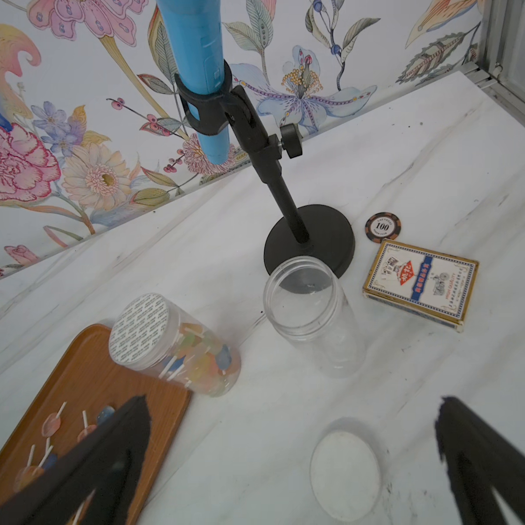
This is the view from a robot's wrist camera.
Tell me the gap between the fingertips and the microphone stand at <307, 240>. Round it.
Answer:
0.25 m.
gap between jaw tips and the foil-sealed candy jar at <174, 346>? Round it.
Answer:
0.16 m.
Would you say the poker chip at <383, 225> is left or right of the gripper?
Answer:
Right.
Is the empty jar at <314, 318> left or right of the robot hand?
Answer:
Right.
Does the end effector need a leftward or rightward shift to align with the card box at <420, 282>?
Answer:
Right.
how far forward along the gripper's pointing direction is the white lid at <343, 467> relative to the finger tips
Round it.
Answer:
0.07 m.
What's the horizontal offset of the white lid at <343, 467> from the tool tip in this view? Round it.
Answer:
Right by 0.04 m.
